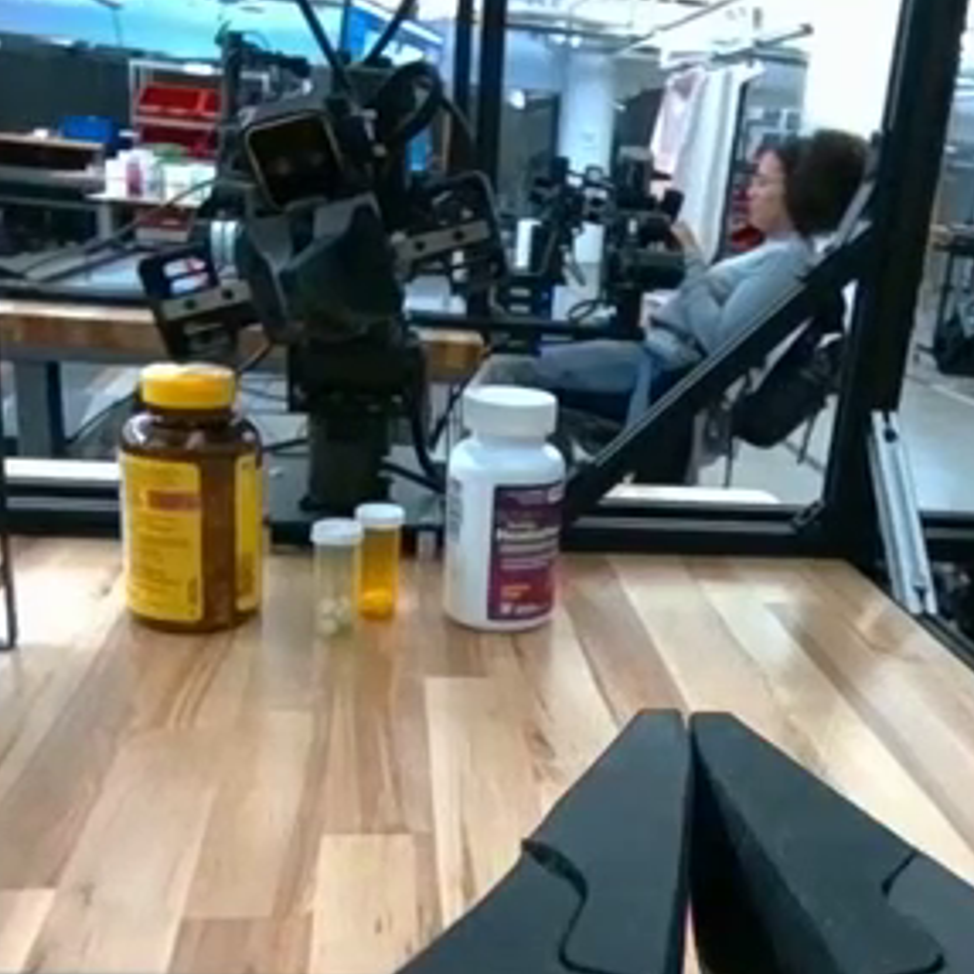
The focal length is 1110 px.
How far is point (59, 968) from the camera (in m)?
0.34
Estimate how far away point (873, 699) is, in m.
0.59
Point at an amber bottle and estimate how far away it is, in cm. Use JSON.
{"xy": [189, 495], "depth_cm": 56.2}
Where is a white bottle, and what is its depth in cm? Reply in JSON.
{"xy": [505, 509], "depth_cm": 58.9}
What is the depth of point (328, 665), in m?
0.56
